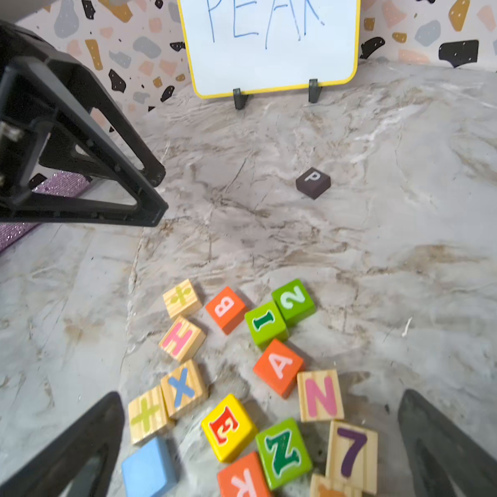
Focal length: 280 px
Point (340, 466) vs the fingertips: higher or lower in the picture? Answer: Lower
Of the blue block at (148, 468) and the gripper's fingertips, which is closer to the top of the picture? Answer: The gripper's fingertips
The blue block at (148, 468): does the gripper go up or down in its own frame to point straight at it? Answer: Down
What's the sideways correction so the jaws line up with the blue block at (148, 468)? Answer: Left 3.2 inches
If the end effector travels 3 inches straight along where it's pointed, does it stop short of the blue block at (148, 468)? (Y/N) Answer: N
